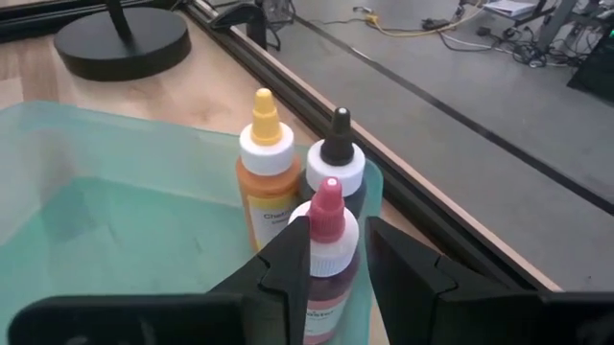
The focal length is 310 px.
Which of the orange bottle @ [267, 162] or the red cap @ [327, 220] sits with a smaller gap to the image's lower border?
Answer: the red cap
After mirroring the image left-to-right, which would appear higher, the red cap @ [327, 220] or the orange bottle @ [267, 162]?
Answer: the orange bottle
